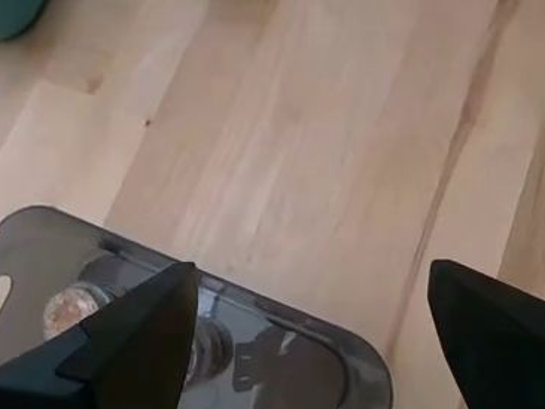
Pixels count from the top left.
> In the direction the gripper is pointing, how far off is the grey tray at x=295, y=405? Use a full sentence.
Along the gripper's pointing direction, the grey tray at x=295, y=405 lies ahead of the fingertips by 4.7 in.
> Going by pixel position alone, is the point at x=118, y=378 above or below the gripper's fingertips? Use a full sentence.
In the picture, the point at x=118, y=378 is below the gripper's fingertips.
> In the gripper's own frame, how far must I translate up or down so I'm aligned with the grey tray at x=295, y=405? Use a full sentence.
The up/down move of the end effector in its own frame that lines it up with the grey tray at x=295, y=405 is 5.7 in down.
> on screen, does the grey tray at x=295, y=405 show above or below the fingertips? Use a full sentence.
The grey tray at x=295, y=405 appears below the fingertips in the picture.
